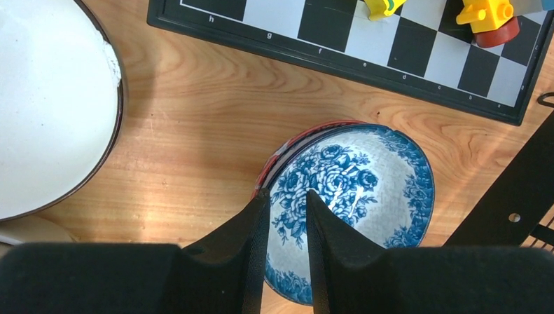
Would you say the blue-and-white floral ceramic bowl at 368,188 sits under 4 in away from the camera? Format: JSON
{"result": false}
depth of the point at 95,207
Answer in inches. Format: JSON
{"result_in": 8.0}
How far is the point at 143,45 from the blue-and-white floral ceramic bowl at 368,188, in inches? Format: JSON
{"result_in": 7.0}
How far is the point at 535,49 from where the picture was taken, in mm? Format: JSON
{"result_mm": 254}
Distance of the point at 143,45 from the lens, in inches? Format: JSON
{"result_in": 7.4}
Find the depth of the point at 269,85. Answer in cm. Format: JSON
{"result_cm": 21.6}
